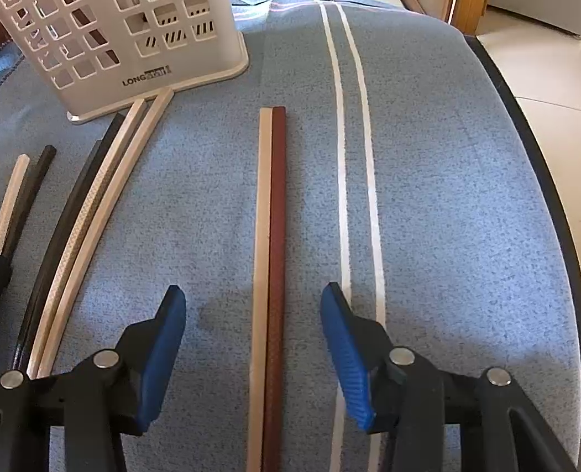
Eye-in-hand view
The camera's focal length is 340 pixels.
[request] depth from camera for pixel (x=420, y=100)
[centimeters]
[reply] Estimated at 16.5 cm.
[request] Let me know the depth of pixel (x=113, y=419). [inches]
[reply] Estimated at 2.4 in.
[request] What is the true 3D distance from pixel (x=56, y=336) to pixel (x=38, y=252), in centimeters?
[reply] 5.3 cm or so.
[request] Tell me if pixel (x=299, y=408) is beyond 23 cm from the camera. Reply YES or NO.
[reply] NO
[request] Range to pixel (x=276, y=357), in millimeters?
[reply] Depth: 119 mm.
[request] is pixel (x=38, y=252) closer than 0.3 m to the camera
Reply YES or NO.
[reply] YES
